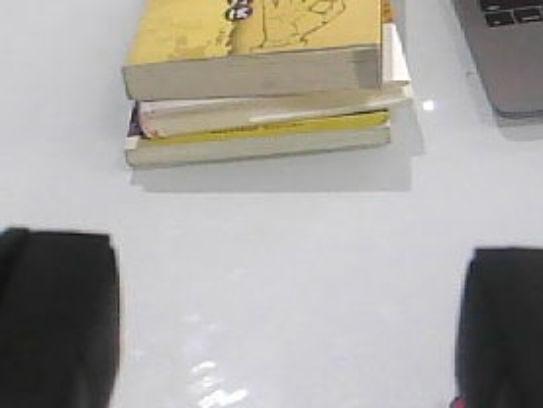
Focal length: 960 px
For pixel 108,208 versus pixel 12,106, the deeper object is pixel 12,106.
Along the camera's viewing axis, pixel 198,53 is 53cm out.
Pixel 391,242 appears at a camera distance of 49cm.
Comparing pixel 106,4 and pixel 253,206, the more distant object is pixel 106,4.
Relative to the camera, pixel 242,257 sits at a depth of 50cm.
